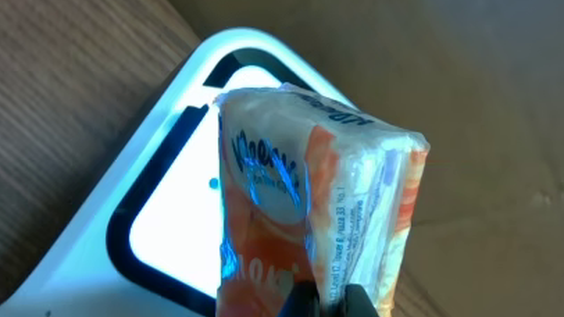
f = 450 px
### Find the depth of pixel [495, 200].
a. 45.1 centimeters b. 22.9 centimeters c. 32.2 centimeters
b. 22.9 centimeters

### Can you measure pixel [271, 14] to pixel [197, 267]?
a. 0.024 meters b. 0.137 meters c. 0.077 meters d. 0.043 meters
b. 0.137 meters

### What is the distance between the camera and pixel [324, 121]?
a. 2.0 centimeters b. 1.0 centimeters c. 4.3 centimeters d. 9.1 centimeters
d. 9.1 centimeters

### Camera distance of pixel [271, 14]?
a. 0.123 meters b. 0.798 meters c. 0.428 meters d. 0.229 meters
d. 0.229 meters

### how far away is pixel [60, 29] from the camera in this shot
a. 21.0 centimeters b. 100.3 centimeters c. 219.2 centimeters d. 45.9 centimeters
a. 21.0 centimeters

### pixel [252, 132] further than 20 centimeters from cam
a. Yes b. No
b. No

